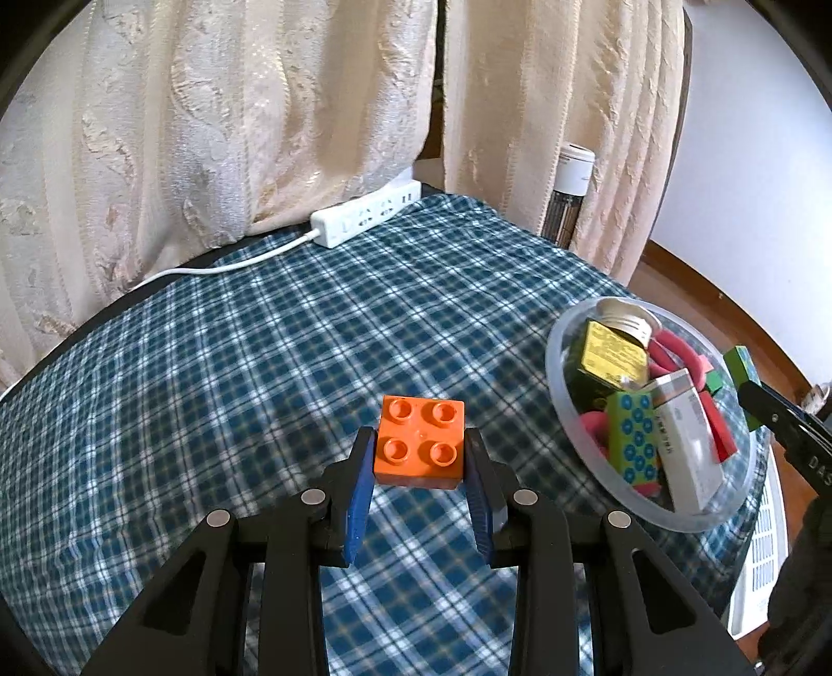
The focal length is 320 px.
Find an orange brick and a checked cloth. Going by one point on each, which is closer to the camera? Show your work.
Orange brick: at (420, 432), depth ≈ 11.2 cm
Checked cloth: at (221, 393), depth ≈ 22.3 cm
Compare the depths: 11.2 < 22.3
Closer: orange brick
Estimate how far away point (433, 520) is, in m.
0.167
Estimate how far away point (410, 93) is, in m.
0.282
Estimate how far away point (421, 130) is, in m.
0.355
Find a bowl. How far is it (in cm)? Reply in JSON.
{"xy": [570, 327], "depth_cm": 23.7}
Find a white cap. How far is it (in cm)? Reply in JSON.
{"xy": [576, 160], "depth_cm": 47.9}
